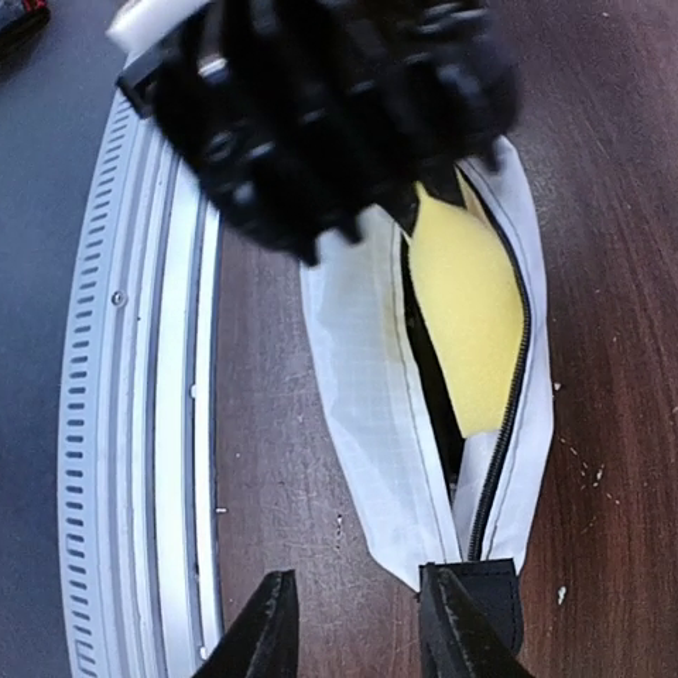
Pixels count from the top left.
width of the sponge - 29 millimeters
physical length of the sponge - 64 millimeters
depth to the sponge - 133 millimeters
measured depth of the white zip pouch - 141 millimeters
